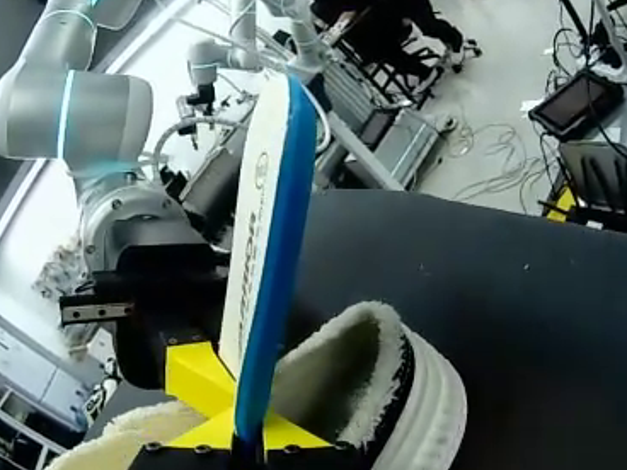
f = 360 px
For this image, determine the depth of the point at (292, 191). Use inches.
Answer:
The camera is 3.6 inches from the point at (292, 191).
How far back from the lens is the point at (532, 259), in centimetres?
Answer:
It's 15.6 centimetres away.
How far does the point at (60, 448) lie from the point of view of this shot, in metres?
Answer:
Depth: 2.361 metres.
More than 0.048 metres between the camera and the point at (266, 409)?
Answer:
yes
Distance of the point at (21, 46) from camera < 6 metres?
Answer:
yes
